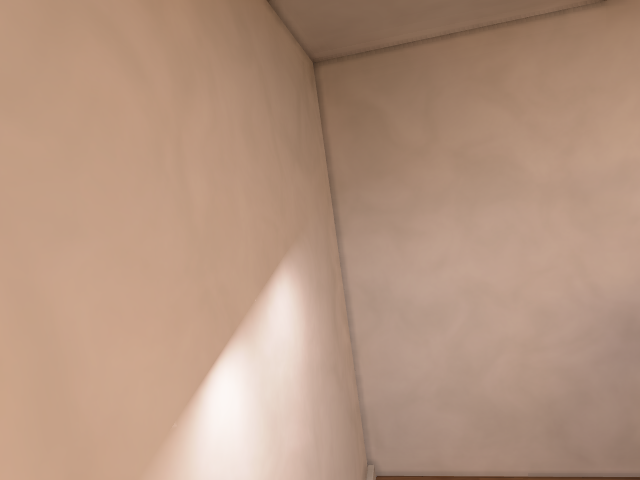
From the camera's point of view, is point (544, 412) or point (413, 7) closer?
point (413, 7)

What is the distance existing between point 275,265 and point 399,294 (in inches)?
54.23

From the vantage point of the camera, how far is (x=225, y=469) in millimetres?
940

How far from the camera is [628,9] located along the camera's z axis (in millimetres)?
2204

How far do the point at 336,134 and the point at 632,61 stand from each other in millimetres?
1626

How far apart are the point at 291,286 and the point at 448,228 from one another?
130.1cm

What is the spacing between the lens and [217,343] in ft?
3.186

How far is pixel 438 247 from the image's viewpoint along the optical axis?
100.16 inches

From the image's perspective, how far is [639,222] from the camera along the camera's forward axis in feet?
7.586

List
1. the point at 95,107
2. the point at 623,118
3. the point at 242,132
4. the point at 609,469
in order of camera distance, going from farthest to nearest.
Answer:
the point at 609,469 → the point at 623,118 → the point at 242,132 → the point at 95,107

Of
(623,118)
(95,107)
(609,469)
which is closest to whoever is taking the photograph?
(95,107)

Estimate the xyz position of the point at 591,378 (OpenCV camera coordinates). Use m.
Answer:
(1.591, 0.812, 2.458)

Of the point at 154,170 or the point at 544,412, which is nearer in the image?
the point at 154,170

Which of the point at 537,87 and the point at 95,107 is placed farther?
the point at 537,87

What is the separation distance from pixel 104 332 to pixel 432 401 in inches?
96.45

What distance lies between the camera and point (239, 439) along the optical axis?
102.4cm

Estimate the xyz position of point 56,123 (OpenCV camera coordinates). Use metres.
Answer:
(-0.369, -0.163, 0.588)

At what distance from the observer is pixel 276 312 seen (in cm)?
139.2

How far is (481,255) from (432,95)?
98.5cm

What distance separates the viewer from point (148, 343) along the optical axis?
72.9cm

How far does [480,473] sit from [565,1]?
2.763 m

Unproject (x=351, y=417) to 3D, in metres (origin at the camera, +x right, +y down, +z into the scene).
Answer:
(0.184, 1.039, 2.456)

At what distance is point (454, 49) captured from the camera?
2.395m
